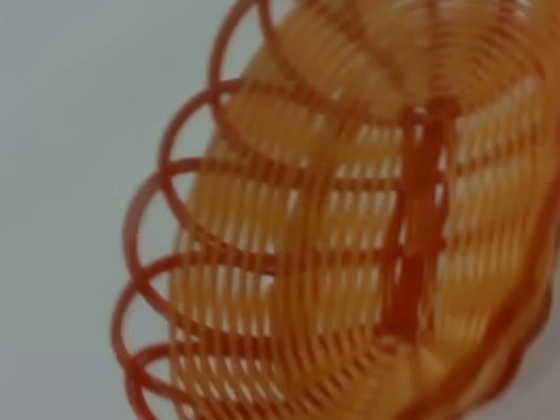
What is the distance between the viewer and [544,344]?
37.9 centimetres

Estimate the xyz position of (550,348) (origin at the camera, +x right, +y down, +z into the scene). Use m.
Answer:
(0.079, 0.041, 0.377)

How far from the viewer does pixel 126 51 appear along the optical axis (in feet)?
2.087

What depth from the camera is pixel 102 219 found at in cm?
53.7

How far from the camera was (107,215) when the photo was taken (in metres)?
0.538

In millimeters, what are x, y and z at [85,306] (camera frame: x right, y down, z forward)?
(-75, 37, 498)

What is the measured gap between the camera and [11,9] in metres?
0.737

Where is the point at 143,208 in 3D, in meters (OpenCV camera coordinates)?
(-0.055, 0.000, 0.519)

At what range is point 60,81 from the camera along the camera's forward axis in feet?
2.120

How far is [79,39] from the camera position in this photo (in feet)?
2.198

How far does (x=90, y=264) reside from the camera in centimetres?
51.7

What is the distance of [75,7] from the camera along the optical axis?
70.0 centimetres
